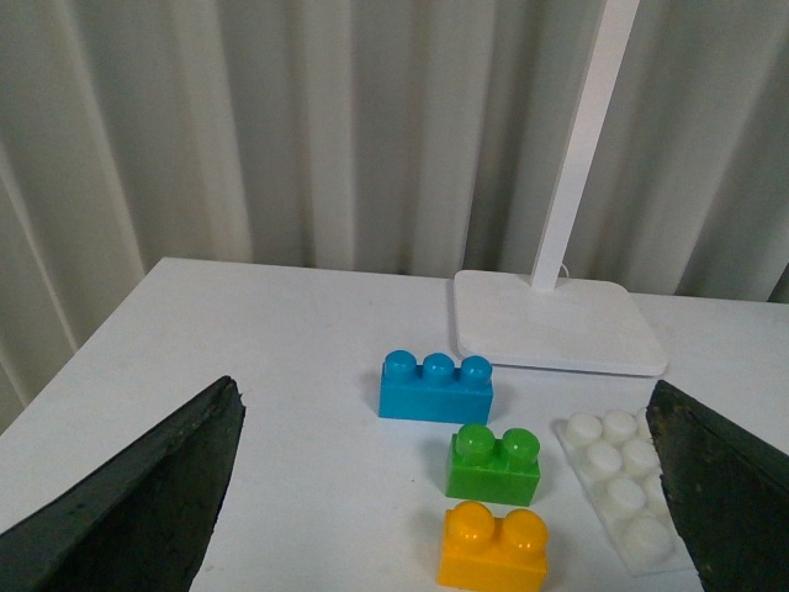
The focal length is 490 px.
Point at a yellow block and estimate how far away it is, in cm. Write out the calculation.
Position in the image: (494, 548)
Endpoints: (443, 542), (547, 555)
Apparent size = √((547 − 443)² + (555 − 542)²) = 105 px
Real size ≈ 6.3 cm
Depth = focal length × real size / apparent size = 490 × 6.3 / 105 = 29.4 cm
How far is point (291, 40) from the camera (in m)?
0.574
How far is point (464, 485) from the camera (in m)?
0.363
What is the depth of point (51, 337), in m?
0.881
